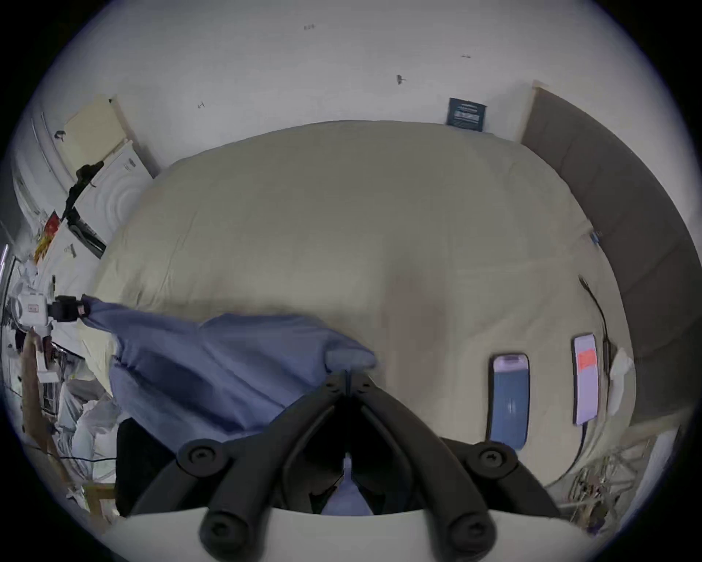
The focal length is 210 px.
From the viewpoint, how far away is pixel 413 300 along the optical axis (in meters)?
0.298

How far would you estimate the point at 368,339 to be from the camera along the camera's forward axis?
27.9cm

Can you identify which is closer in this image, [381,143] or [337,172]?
[337,172]

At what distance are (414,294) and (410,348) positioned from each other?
0.082 meters

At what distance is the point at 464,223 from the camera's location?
0.356 meters

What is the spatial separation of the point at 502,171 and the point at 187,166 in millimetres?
1356

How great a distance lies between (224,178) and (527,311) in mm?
867

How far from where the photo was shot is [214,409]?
22.5 cm

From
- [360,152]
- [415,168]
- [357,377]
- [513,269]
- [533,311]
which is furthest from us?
[360,152]

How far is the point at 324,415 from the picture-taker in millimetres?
70

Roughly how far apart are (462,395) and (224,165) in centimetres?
96.2

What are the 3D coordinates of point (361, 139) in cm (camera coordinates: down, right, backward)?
(-46.9, 3.4, -58.3)

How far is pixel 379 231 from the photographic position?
0.366 meters

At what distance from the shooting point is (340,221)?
387 mm

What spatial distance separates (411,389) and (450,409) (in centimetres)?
6.4

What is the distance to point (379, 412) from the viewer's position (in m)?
0.069

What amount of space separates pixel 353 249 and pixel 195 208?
523 millimetres

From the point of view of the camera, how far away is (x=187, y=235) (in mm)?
434

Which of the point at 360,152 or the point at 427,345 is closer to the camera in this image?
the point at 427,345

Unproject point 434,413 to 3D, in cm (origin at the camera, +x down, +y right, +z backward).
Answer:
(17.4, 11.0, -22.3)

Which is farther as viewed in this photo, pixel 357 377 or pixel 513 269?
pixel 513 269

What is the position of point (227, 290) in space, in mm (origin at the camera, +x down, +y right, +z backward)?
(17, -226, -337)

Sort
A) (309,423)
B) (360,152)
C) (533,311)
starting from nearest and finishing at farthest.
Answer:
(309,423) < (533,311) < (360,152)
